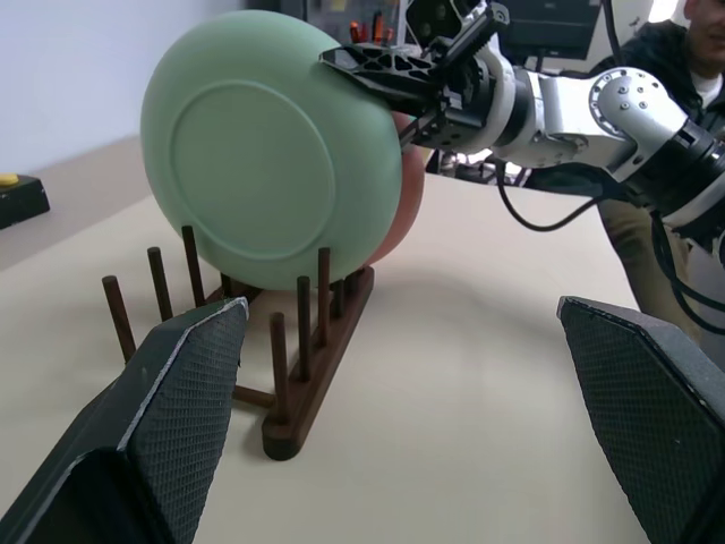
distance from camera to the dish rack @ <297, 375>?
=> 298 mm
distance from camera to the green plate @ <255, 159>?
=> 286 mm
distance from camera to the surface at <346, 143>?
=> 269 mm
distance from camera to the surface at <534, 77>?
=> 311 mm
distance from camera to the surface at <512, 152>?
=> 324 mm
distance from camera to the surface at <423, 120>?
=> 292 mm
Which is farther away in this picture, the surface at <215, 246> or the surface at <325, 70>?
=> The surface at <215, 246>
